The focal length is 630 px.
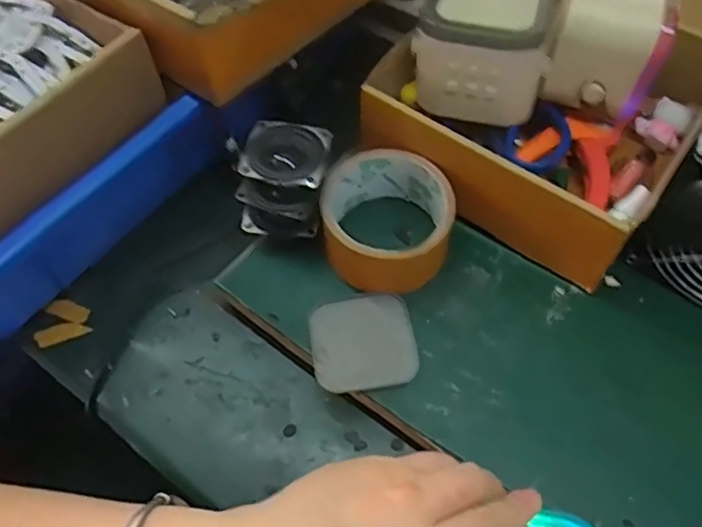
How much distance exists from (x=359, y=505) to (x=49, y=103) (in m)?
0.307

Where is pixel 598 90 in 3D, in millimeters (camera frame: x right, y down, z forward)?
(172, -120, 430)

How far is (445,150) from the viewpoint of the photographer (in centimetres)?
44.1

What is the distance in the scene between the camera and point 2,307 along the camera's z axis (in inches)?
16.30

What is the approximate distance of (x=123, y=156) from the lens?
429mm

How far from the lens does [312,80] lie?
21.07 inches

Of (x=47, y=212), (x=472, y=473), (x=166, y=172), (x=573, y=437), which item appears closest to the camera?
(x=472, y=473)

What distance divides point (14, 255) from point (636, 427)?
0.394 metres

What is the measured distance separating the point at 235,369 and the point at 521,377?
189 millimetres

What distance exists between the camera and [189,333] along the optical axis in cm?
44.3

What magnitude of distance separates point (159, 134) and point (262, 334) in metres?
0.157

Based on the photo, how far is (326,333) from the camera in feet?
1.336

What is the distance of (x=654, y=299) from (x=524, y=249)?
0.304ft

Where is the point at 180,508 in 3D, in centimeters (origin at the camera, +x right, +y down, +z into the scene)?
(-7.9, 11.3, 29.6)

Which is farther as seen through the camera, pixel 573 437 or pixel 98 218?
pixel 98 218

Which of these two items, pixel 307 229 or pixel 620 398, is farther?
pixel 307 229

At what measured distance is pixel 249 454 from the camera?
1.295ft

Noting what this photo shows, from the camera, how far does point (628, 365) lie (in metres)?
0.394

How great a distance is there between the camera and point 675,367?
391 millimetres

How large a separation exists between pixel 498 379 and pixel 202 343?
0.201m

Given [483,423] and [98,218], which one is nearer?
[483,423]

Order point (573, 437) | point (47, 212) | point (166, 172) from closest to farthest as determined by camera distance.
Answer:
1. point (573, 437)
2. point (47, 212)
3. point (166, 172)

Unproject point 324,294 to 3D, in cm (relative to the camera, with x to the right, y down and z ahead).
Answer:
(-1.8, 2.0, 42.2)
